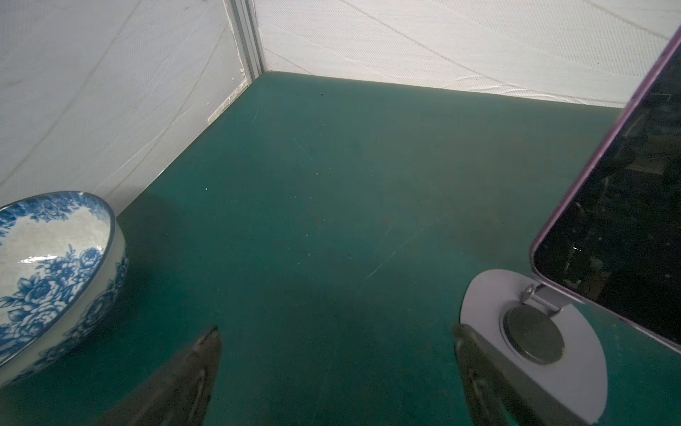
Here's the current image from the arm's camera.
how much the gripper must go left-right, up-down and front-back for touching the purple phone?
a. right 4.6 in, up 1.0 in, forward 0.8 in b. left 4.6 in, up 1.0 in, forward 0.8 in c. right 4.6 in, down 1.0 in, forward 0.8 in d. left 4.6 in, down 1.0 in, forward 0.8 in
a. right 4.6 in, up 1.0 in, forward 0.8 in

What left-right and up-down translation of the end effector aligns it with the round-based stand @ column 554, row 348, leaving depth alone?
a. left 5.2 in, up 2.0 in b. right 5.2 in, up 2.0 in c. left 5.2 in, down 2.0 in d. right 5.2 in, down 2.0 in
d. right 5.2 in, down 2.0 in

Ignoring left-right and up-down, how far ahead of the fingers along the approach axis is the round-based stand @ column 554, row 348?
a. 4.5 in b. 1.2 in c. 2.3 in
b. 1.2 in

